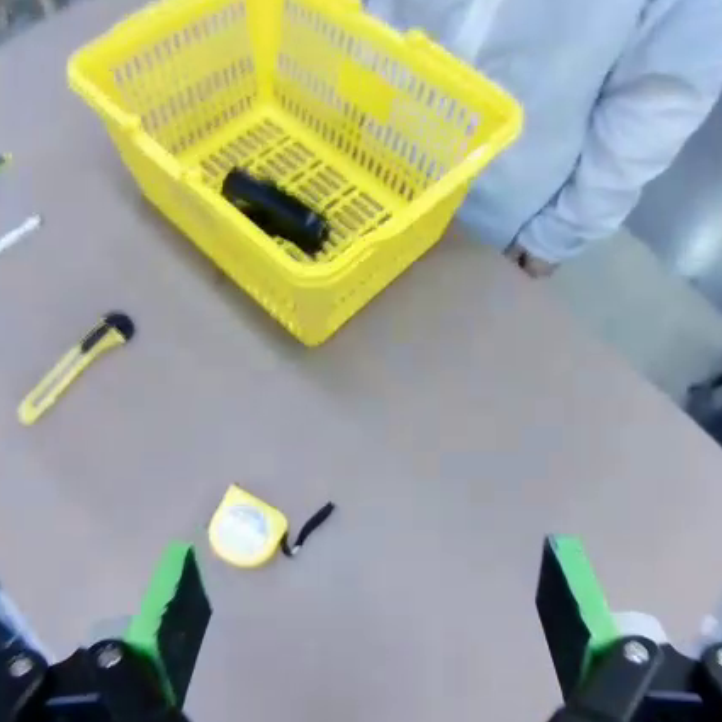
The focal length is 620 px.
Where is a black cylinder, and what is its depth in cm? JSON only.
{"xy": [272, 211], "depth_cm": 58.9}
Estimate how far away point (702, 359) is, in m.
1.76
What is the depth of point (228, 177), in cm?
58.9
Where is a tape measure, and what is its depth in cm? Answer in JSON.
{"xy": [248, 530], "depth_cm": 48.3}
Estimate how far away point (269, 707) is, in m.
0.44
